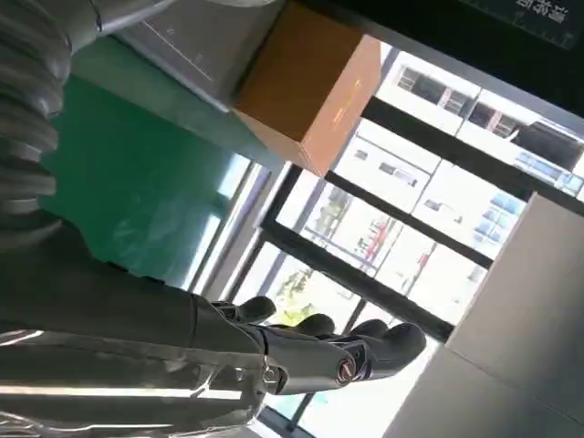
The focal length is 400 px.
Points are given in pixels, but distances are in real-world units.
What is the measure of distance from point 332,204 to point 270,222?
485 mm

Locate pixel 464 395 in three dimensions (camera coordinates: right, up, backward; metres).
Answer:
(1.145, -1.170, -2.511)

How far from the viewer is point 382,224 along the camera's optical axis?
2800 millimetres

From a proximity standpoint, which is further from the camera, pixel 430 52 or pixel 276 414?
pixel 276 414

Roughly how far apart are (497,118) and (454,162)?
427mm

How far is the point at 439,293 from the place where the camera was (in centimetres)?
272.9

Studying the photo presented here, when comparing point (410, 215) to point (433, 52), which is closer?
point (433, 52)

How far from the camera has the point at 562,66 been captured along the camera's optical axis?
14.30 inches

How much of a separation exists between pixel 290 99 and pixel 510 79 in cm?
24.5

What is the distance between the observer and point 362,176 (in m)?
2.827

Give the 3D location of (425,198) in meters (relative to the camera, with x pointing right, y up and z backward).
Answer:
(0.947, 0.145, -2.730)

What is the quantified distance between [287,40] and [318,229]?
246.1 centimetres

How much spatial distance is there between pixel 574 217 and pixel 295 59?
2616 millimetres

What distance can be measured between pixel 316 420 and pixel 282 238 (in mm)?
1360

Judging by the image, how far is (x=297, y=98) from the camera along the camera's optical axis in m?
0.486

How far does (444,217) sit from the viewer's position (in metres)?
2.702

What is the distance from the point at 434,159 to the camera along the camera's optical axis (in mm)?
2701

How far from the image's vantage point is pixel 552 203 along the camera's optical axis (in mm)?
2401

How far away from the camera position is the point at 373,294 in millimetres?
2836

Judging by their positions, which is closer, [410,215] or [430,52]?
[430,52]

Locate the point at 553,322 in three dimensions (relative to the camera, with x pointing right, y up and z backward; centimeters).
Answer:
(167.4, -66.4, -238.8)
